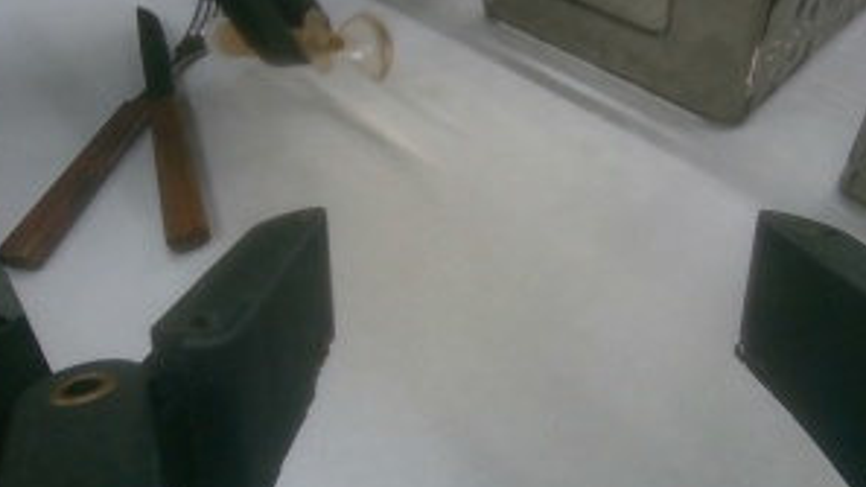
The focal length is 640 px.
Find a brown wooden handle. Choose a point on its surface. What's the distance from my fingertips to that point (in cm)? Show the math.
Where the fingertips would meet: at (530, 241), depth ≈ 11.2 cm
Brown wooden handle: at (33, 240), depth ≈ 25.0 cm
Forward = object depth - fingertip depth = 25.0 - 11.2 = 13.8 cm
Right of the fingertips ≈ -18.6 cm
Down from the fingertips ≈ 0.8 cm
Distance = √(forward² + right² + down²) = √(13.8² + (-18.6)² + 0.8²) = 23.2 cm
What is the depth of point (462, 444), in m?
0.184
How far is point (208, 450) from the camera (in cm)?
6.7
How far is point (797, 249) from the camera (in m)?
0.086
